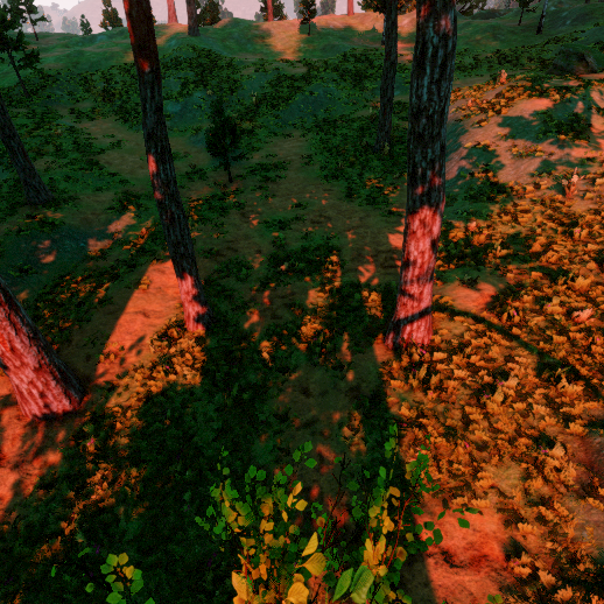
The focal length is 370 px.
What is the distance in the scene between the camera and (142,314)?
37.1ft

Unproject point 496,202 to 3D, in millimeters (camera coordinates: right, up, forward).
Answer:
(6934, 3506, 13769)

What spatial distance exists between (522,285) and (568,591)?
23.6 feet

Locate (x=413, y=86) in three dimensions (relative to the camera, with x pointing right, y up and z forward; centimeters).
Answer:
(187, 358, 659)

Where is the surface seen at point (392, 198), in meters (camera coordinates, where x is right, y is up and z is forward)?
(3.85, 4.34, 16.39)

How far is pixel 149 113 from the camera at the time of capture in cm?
776

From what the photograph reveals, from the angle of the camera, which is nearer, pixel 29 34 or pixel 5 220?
pixel 5 220

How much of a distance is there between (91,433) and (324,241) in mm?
9840

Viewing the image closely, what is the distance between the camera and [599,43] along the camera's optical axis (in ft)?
84.2

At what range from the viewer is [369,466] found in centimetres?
716

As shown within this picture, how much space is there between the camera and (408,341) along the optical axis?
9152 mm

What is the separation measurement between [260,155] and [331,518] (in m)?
19.8

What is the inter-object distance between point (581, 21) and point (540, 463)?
124 ft

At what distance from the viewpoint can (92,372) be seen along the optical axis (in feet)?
31.2

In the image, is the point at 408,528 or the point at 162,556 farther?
the point at 162,556

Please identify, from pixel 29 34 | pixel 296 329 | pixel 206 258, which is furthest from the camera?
pixel 29 34

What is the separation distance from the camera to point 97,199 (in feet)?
54.1

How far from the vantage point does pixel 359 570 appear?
116cm

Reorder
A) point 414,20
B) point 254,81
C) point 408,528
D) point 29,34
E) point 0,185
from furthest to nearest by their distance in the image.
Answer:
point 29,34 > point 414,20 > point 254,81 > point 0,185 > point 408,528

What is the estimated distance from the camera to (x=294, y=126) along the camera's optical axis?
24938 millimetres

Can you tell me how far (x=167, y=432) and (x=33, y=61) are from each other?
2879cm

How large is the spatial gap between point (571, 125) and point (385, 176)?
715cm

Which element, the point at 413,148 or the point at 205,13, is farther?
the point at 205,13
